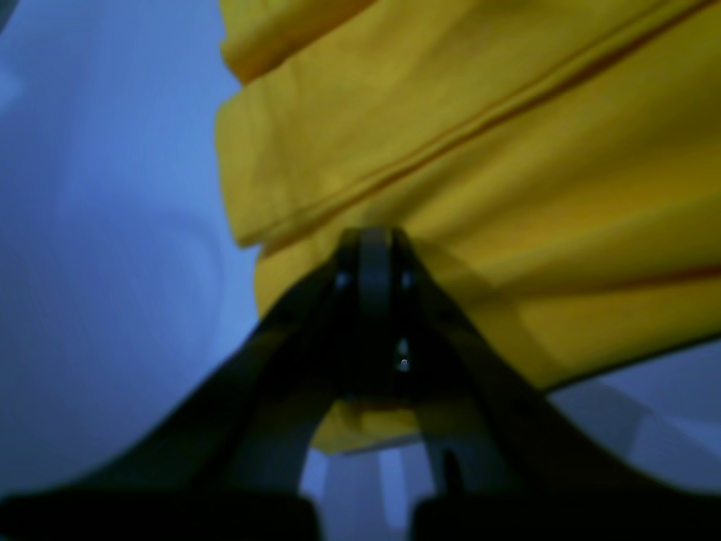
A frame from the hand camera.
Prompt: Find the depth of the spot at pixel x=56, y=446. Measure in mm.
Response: approx. 187 mm

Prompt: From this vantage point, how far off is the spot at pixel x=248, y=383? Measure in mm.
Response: approx. 66 mm

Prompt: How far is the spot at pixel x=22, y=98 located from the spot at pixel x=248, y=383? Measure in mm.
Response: approx. 264 mm

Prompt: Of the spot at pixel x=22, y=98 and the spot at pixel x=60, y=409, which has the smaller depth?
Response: the spot at pixel x=60, y=409

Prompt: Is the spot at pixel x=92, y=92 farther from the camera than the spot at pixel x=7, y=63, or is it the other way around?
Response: the spot at pixel x=7, y=63

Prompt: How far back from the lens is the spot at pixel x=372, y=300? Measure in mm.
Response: approx. 98 mm

